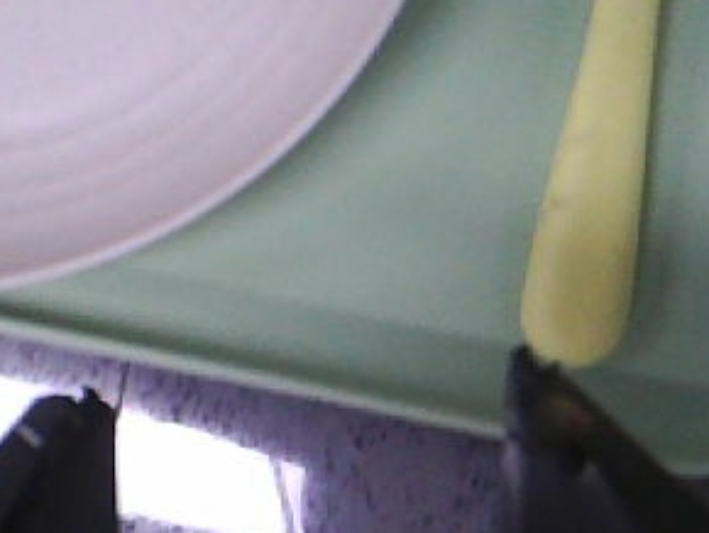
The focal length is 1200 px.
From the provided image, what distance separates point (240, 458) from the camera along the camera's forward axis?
10.48 inches

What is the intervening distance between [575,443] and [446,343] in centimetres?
16.4

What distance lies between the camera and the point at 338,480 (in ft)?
0.873

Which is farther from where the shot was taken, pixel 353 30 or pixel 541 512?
pixel 353 30

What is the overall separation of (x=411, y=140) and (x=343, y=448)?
68mm

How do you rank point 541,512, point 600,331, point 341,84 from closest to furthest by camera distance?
point 541,512, point 341,84, point 600,331

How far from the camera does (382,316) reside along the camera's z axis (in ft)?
0.868

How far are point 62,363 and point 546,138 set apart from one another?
0.384 feet

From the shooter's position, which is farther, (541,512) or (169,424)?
(169,424)

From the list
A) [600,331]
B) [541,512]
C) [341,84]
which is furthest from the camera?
[600,331]

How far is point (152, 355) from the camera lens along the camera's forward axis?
0.837ft

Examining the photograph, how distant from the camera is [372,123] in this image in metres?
0.264

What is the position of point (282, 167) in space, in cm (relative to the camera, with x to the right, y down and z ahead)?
(-1.6, -2.2, 26.4)

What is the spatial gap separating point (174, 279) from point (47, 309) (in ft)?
0.092

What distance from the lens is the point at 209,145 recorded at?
244 millimetres

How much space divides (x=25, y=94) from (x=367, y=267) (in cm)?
8.5

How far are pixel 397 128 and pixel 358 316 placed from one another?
42mm

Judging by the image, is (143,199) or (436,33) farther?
(436,33)

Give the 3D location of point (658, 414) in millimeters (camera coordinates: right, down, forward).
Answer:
(63, 30, 262)

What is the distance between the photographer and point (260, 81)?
0.815ft

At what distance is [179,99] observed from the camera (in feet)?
0.844

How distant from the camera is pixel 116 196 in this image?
0.800 feet

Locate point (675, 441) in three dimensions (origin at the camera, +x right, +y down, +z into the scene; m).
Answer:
(0.066, 0.035, 0.259)
